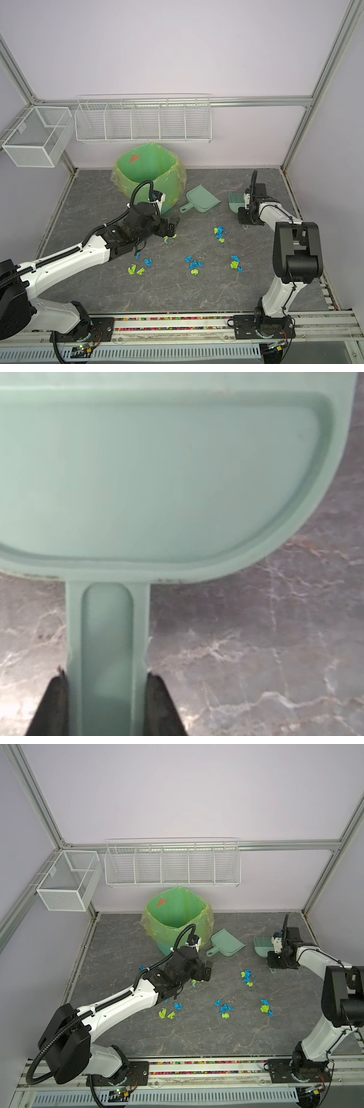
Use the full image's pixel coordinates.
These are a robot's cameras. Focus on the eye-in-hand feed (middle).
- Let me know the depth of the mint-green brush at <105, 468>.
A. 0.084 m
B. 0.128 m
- A. 0.084 m
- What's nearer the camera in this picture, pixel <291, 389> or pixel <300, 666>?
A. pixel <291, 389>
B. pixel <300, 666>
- A. pixel <291, 389>
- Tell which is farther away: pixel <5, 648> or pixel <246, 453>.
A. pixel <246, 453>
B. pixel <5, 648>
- B. pixel <5, 648>
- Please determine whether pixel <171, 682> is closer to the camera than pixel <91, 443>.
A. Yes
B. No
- B. No
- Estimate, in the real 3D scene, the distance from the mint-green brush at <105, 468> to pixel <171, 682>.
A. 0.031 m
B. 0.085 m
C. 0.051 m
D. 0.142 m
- B. 0.085 m
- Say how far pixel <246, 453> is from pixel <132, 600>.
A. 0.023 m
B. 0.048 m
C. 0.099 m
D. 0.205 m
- B. 0.048 m
